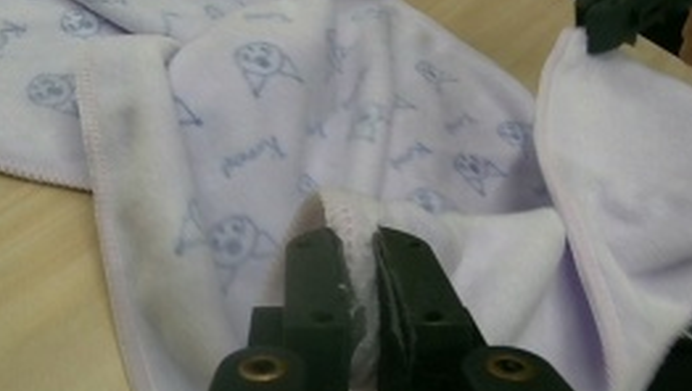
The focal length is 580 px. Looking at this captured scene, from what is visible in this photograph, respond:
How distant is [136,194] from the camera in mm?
195

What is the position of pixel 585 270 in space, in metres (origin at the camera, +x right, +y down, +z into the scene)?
(0.079, 0.025, 0.196)

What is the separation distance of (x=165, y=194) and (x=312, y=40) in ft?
0.36

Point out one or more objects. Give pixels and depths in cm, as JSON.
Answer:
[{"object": "towel", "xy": [360, 223], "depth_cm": 11.2}]

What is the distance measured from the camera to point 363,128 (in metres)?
0.29

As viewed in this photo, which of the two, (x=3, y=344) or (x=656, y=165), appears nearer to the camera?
(x=3, y=344)

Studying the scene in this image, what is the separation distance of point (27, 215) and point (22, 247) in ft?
0.05

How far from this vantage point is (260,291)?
20.0cm

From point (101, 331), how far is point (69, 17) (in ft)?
0.56

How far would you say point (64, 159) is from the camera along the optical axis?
8.54 inches

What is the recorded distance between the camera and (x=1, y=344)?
0.17m

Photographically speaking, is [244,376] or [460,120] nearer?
[244,376]

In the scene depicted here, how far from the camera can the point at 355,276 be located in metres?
0.10

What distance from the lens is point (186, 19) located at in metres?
0.30

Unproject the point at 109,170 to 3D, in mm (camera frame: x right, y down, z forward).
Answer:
(-85, -9, 201)

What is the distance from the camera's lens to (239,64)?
232mm

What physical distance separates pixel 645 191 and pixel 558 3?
1.181 ft

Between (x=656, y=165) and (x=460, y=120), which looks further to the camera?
(x=460, y=120)
